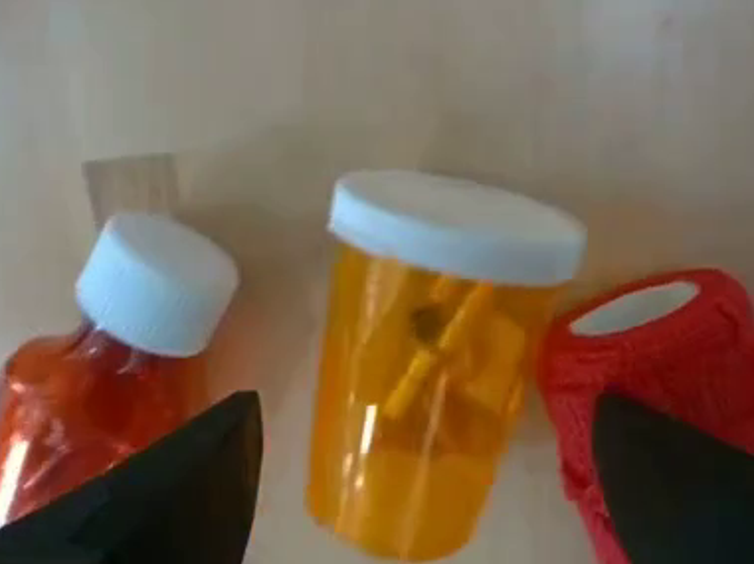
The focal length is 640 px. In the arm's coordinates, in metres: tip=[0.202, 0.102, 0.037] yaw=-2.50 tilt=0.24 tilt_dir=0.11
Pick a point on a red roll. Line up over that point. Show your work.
Red roll: at (683, 392)
Going straight down, the gripper lands at: (431, 418)
Gap right in the picture ≈ 0.042 m
Gap up in the picture ≈ 0.005 m
Picture right, in the arm's axes = (cos(yaw), sin(yaw)) = (cos(-2.50), sin(-2.50)) = (-0.801, -0.598)
Picture up, in the arm's axes = (-sin(yaw), cos(yaw)) = (0.598, -0.801)
Move = gap right * picture right + gap up * picture up = 0.042 * (-0.801, -0.598) + 0.005 * (0.598, -0.801) = (-0.031, -0.029) m
Goal = tip + move = (0.202, 0.102) + (-0.031, -0.029) = (0.171, 0.073) m
Distance to move = sqrt((-0.031)^2 + (-0.029)^2) = 0.042 m
Lined up before the move (within 0.02 m)? 0.042 >= 0.02, so no
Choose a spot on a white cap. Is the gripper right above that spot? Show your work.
White cap: at (458, 228)
Going straight down, the gripper lands at: (431, 418)
Gap right in the picture ≈ 0.004 m
Gap up in the picture ≈ 0.032 m
Picture right, in the arm's axes = (cos(yaw), sin(yaw)) = (cos(-2.50), sin(-2.50)) = (-0.801, -0.598)
Picture up, in the arm's axes = (-sin(yaw), cos(yaw)) = (0.598, -0.801)
Move = gap right * picture right + gap up * picture up = 0.004 * (-0.801, -0.598) + 0.032 * (0.598, -0.801) = (0.016, -0.028) m
Goal = tip + move = (0.202, 0.102) + (0.016, -0.028) = (0.218, 0.074) m
Distance to move = sqrt(0.016^2 + (-0.028)^2) = 0.032 m
Lined up (within 0.02 m)? 0.032 >= 0.02, so no
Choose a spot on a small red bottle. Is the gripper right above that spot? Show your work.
Small red bottle: at (58, 450)
Going straight down, the gripper lands at: (431, 418)
Gap right in the picture ≈ -0.075 m
Gap up in the picture ≈ -0.014 m
Picture right, in the arm's axes = (cos(yaw), sin(yaw)) = (cos(-2.50), sin(-2.50)) = (-0.801, -0.598)
Picture up, in the arm's axes = (-sin(yaw), cos(yaw)) = (0.598, -0.801)
Move = gap right * picture right + gap up * picture up = -0.075 * (-0.801, -0.598) + (-0.014) * (0.598, -0.801) = (0.052, 0.056) m
Goal = tip + move = (0.202, 0.102) + (0.052, 0.056) = (0.254, 0.158) m
Distance to move = sqrt(0.052^2 + 0.056^2) = 0.076 m
Lined up (within 0.02 m)? 0.076 >= 0.02, so no
